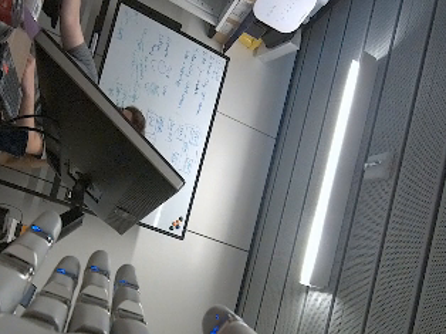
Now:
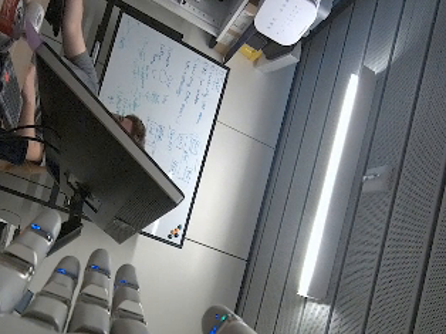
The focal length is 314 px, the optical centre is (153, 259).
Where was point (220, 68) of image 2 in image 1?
[220, 58]
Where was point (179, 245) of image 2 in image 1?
[180, 236]
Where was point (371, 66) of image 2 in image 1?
[372, 53]
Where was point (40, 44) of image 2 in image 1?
[39, 32]
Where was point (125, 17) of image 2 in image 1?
[123, 7]
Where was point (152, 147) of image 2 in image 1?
[152, 138]
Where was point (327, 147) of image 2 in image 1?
[328, 137]
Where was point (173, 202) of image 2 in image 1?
[174, 188]
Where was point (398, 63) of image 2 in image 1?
[399, 51]
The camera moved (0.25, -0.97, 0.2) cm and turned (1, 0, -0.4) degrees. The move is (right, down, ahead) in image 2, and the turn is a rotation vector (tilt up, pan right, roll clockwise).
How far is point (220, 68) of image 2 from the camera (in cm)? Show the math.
Match in image 1: (220, 58)
Lens distortion: small, but non-square pixels can throw off triangulation
Depth by eye ≈ 215.4 cm
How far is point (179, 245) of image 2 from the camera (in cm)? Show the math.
Match in image 1: (180, 236)
Lens distortion: small
Corrected for the turn = (180, 236) rotated by (-1, 0, 0.4) degrees = (180, 242)
Shift in y = 242 − 245 = -3 px, too small to triangulate
Depth by eye ≈ 209.2 cm
